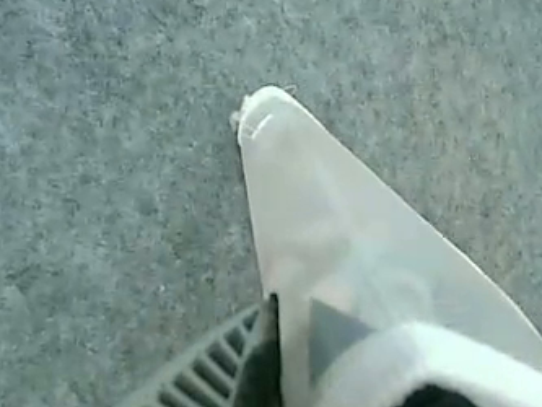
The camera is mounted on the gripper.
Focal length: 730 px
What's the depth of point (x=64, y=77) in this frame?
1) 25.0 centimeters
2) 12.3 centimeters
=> 1
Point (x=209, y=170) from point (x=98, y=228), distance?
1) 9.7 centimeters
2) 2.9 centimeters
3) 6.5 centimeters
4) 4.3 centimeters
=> 4
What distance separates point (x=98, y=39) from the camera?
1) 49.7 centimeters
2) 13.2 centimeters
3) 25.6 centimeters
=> 3
